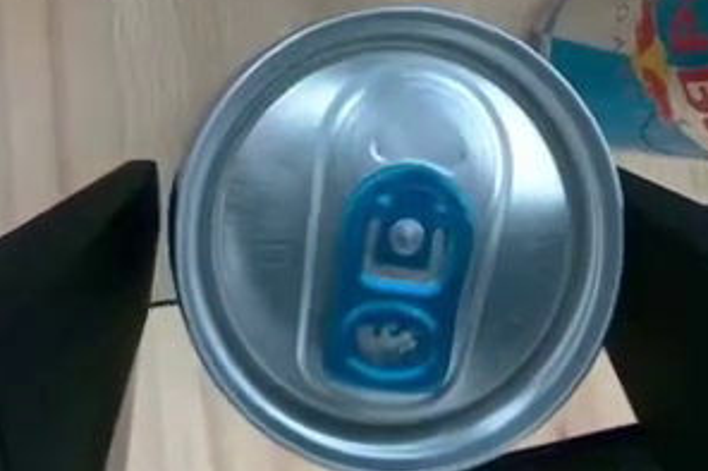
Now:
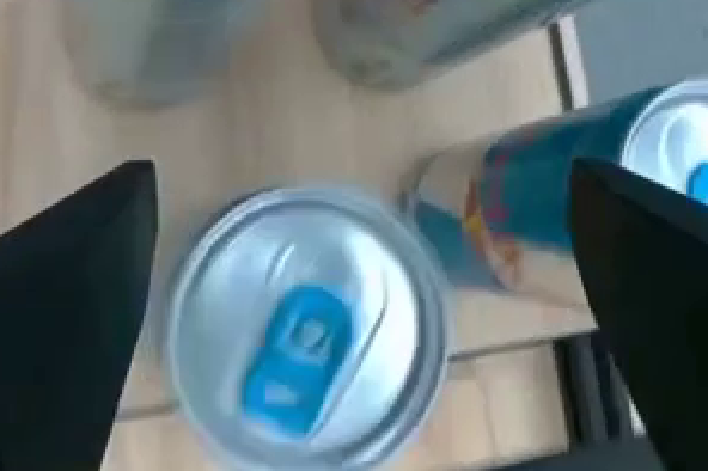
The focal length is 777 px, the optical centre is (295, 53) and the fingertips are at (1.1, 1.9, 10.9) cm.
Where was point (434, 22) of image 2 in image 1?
out of view
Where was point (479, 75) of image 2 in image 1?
out of view
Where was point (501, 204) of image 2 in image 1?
[698, 30]
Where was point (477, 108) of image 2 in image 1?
out of view
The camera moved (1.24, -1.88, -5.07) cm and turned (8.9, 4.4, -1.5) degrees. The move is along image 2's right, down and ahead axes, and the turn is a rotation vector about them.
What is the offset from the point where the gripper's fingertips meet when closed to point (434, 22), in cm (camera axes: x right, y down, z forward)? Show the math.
In image 1: out of view, so can't triangulate
Depth by eye ≈ 21.3 cm
Right of the camera = (x - centre x) · depth / focal length = (434 - 295) · 21.3 / 777 = 3.8 cm
Down from the camera = (y - centre y) · depth / focal length = (22 - 53) · 21.3 / 777 = -0.8 cm
From the fingertips = (right, down, depth) - fingertips = (3.8, -0.8, 21.3) - (1.1, 1.9, 10.9) = (2.7, -2.7, 10.4) cm
Between the fingers? no
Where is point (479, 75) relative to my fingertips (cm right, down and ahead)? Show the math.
In image 1: out of view, so can't triangulate
Depth by eye ≈ 30.2 cm
Right of the camera = (x - centre x) · depth / focal length = (479 - 295) · 30.2 / 777 = 7.2 cm
Down from the camera = (y - centre y) · depth / focal length = (75 - 53) · 30.2 / 777 = 0.9 cm
From the fingertips = (right, down, depth) - fingertips = (7.2, 0.9, 30.2) - (1.1, 1.9, 10.9) = (6.1, -1.0, 19.3) cm
Between the fingers? no
